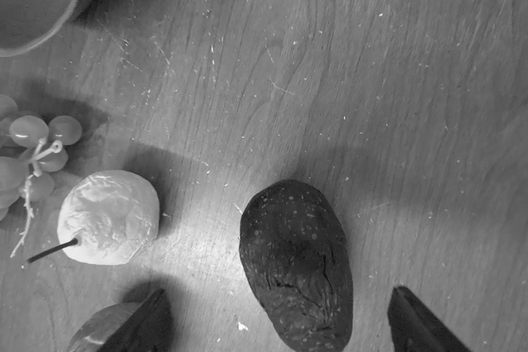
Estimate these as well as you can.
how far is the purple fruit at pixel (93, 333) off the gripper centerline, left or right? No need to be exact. Left: 108 mm.
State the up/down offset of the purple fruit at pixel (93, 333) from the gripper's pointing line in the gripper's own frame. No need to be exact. Down: 81 mm.
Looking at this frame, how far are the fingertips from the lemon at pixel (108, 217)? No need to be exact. Approximately 109 mm.
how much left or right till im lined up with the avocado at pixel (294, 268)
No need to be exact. Right: 8 mm.
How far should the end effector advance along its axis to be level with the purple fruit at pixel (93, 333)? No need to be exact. Approximately 41 mm.
